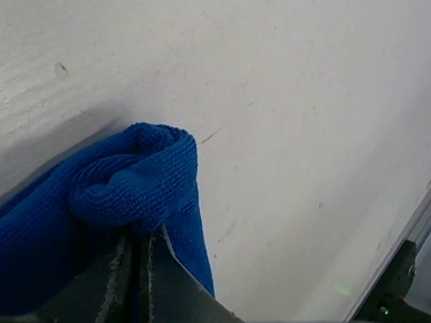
I want to know the distance between the gripper fingertips and the blue towel at pixel (x=138, y=181). Measure in inches.
The blue towel at pixel (x=138, y=181) is located 0.9 inches from the end effector's fingertips.
